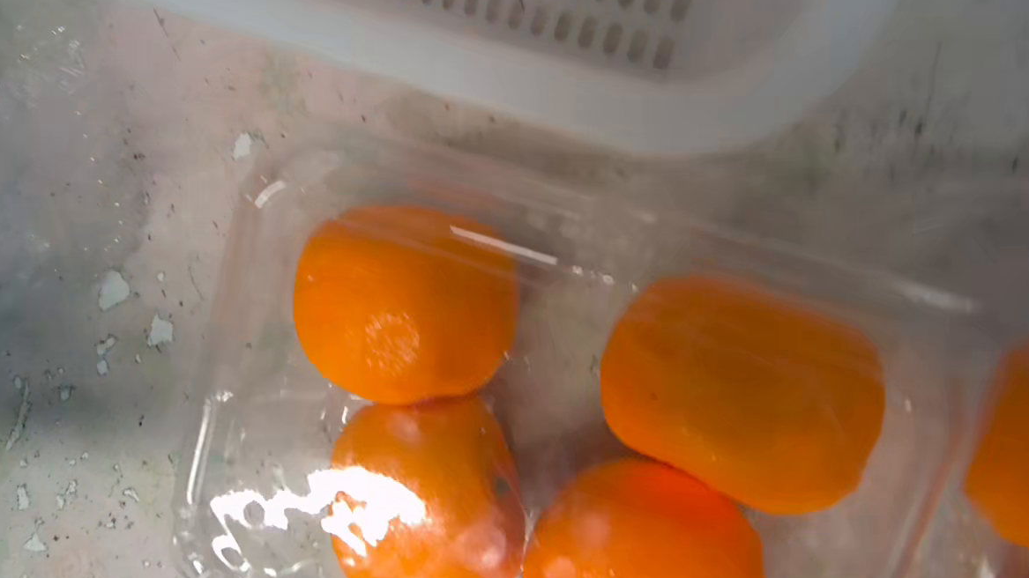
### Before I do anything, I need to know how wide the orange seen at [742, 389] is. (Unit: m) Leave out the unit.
0.052

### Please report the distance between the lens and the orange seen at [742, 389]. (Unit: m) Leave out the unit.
0.161

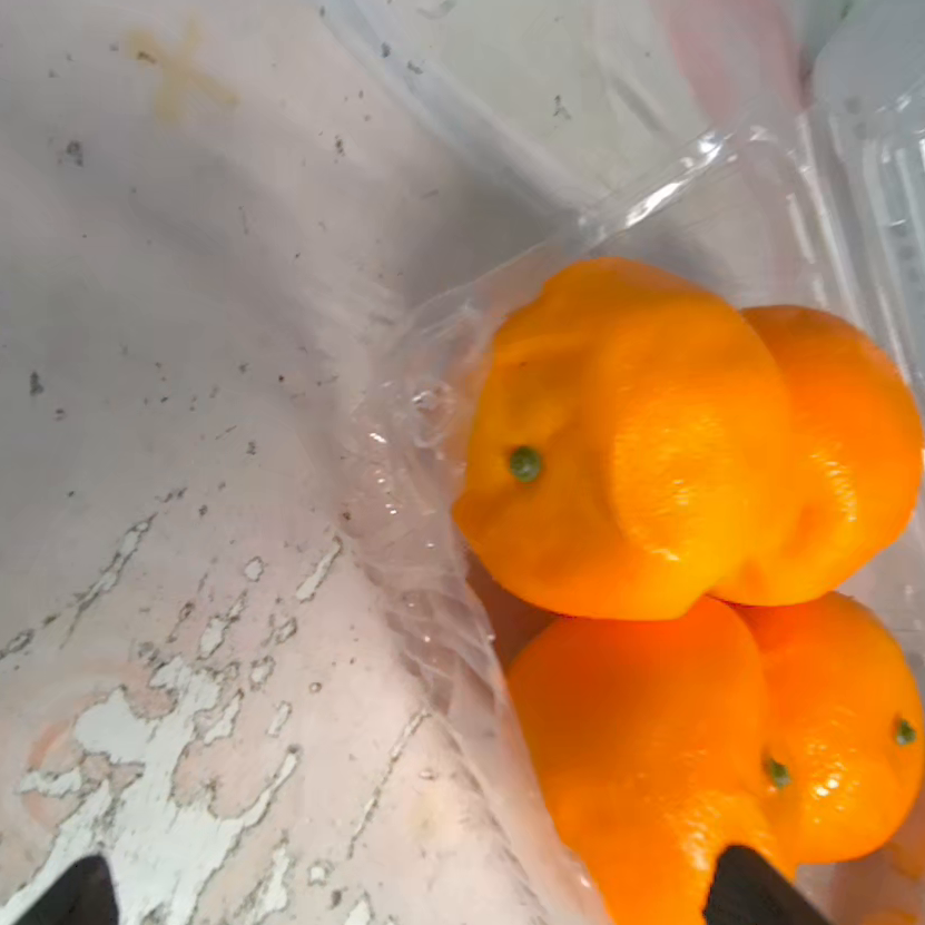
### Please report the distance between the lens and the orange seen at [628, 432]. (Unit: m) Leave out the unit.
0.139

